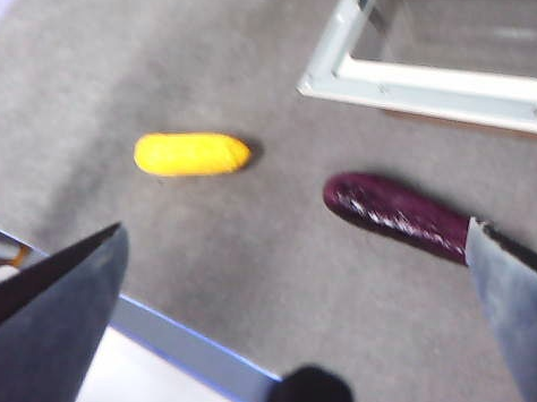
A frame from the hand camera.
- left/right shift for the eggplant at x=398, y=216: Right 2.9 inches.
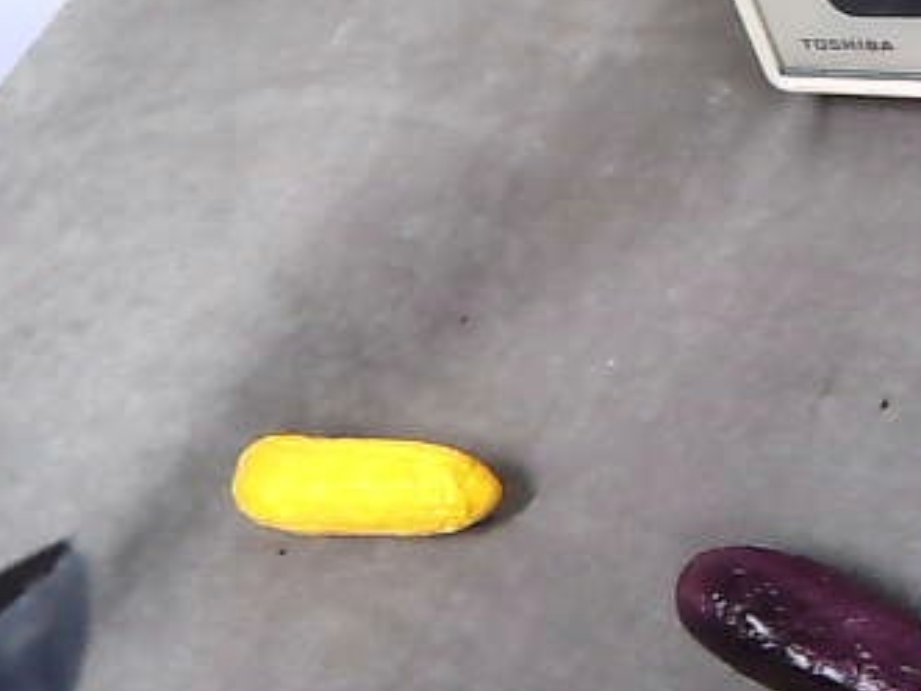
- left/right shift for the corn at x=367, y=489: Left 2.6 inches.
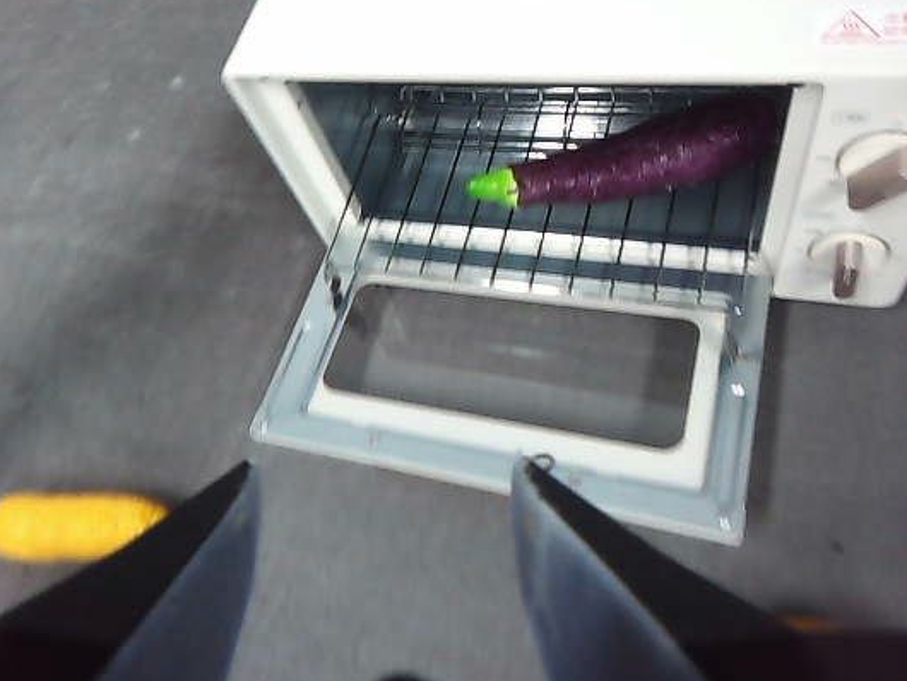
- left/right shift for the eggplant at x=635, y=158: Right 5.3 inches.
